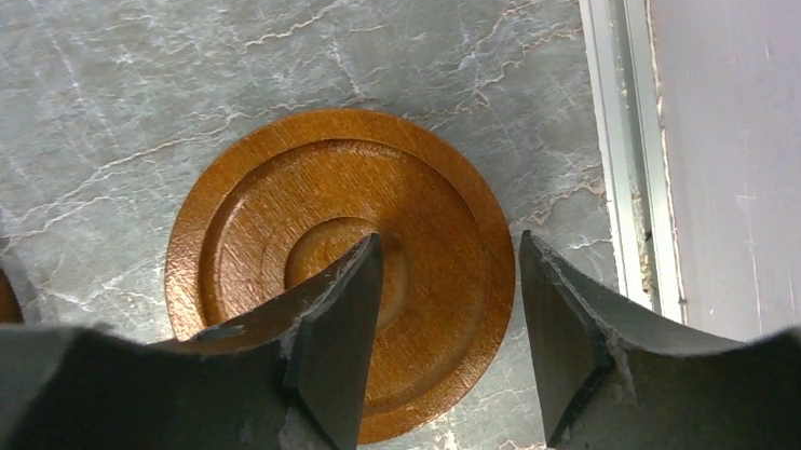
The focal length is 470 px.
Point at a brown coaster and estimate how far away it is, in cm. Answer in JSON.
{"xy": [338, 175], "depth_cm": 14.9}
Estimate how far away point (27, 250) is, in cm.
14.8
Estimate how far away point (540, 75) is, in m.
0.161
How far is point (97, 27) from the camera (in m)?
0.146
